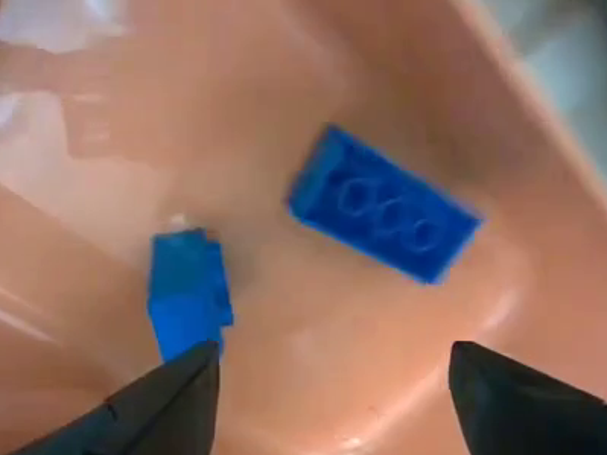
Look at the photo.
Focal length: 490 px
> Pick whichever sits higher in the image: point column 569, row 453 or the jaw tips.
The jaw tips are higher in the image.
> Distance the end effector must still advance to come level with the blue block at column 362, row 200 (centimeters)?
The blue block at column 362, row 200: 7.0 cm.
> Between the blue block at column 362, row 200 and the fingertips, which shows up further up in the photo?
In the photo, the blue block at column 362, row 200 appears further up.
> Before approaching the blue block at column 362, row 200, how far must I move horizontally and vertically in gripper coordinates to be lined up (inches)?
Move 0.6 in to the right and 0.9 in up.
